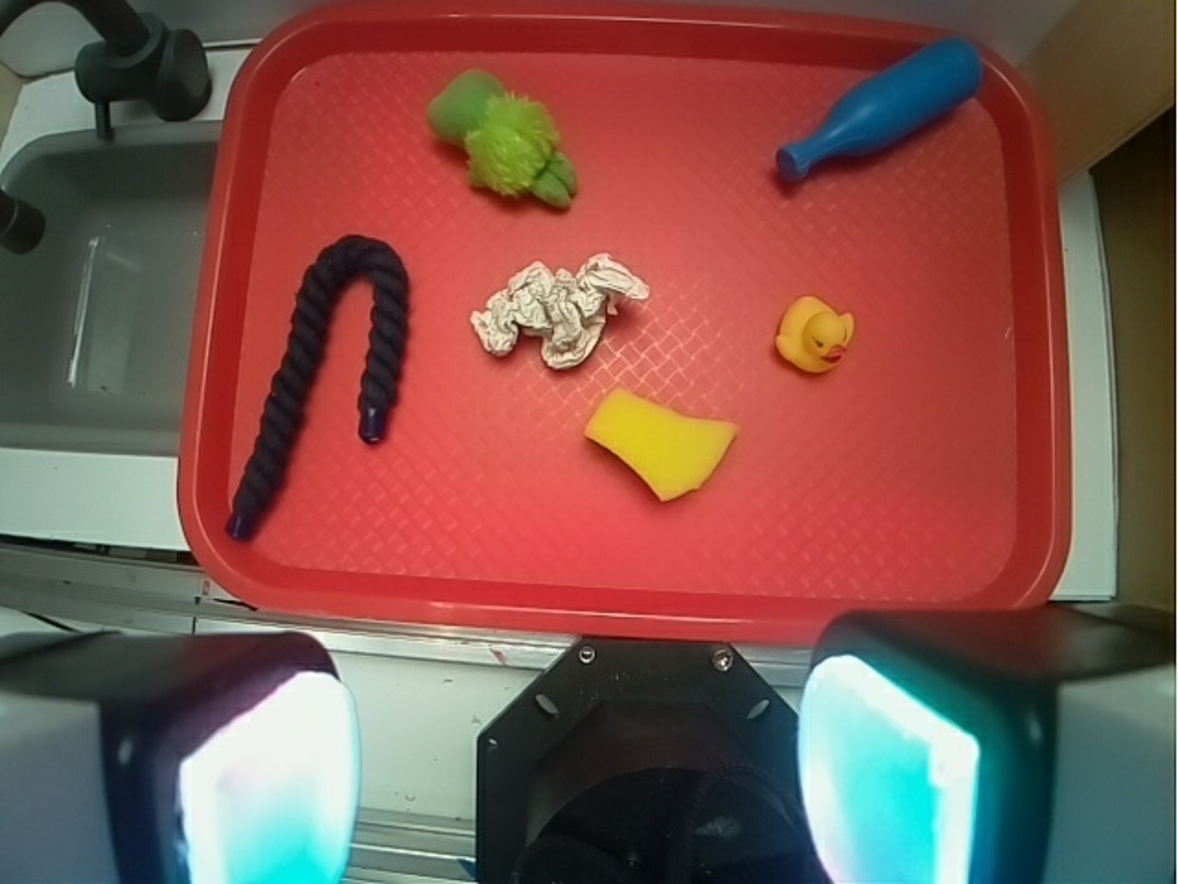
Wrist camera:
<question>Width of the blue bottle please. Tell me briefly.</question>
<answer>Approximately 1.3 inches.</answer>
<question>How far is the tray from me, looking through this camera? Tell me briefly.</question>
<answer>11.0 inches or so.</answer>
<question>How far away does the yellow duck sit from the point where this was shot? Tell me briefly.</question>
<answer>Roughly 10.8 inches from the viewpoint.</answer>
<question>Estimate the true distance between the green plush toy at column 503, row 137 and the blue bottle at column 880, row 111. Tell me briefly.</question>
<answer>roughly 7.1 inches</answer>
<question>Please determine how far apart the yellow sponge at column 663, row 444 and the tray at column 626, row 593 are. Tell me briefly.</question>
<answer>Around 2.8 inches.</answer>
